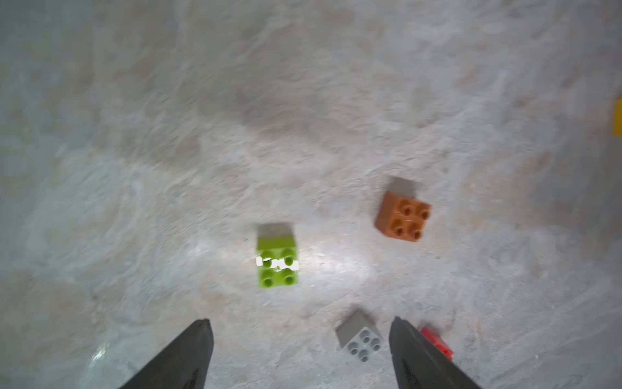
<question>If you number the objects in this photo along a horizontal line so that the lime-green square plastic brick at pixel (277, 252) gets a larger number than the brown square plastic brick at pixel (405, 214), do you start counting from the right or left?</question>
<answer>right</answer>
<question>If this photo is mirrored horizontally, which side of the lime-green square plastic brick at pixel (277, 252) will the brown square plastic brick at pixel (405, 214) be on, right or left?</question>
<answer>left</answer>
